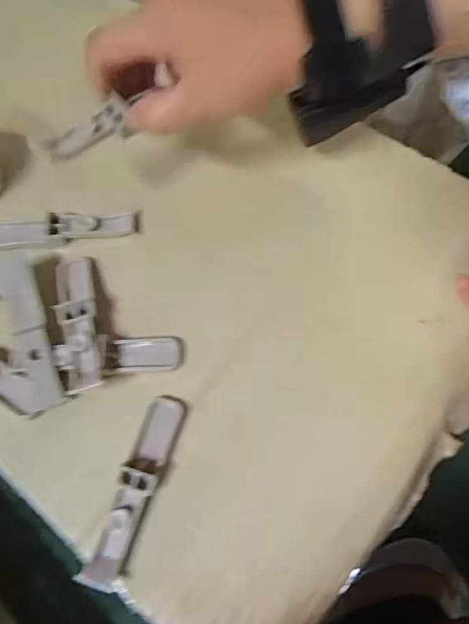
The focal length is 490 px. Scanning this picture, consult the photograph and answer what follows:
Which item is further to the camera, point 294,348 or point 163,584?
point 294,348

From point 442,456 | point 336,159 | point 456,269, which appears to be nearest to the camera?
point 442,456

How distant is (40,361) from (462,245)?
11.07 inches

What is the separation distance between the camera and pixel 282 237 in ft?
1.103

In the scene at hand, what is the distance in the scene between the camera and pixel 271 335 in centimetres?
31.3

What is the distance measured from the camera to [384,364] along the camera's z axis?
298 mm

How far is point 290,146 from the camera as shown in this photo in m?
0.362

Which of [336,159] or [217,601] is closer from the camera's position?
[217,601]

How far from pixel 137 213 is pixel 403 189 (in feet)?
0.622

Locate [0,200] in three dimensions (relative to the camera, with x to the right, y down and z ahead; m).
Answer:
(-0.170, -0.081, 0.354)

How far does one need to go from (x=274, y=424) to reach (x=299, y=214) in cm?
14.6

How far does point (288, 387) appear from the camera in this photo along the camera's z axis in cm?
29.8

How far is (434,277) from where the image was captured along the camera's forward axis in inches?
12.47

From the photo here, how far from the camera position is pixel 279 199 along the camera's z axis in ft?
1.129

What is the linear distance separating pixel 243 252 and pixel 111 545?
0.196 meters

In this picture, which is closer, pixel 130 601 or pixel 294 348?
pixel 130 601

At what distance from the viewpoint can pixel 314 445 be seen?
0.280 m

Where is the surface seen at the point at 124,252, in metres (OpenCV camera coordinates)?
(-0.076, -0.042, 0.336)

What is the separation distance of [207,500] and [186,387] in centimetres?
6.6

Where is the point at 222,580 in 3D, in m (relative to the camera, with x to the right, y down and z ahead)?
(-0.006, 0.139, 0.251)

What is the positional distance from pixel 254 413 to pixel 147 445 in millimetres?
65

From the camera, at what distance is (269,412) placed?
291 millimetres

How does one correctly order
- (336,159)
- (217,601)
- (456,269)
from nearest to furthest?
(217,601) < (456,269) < (336,159)
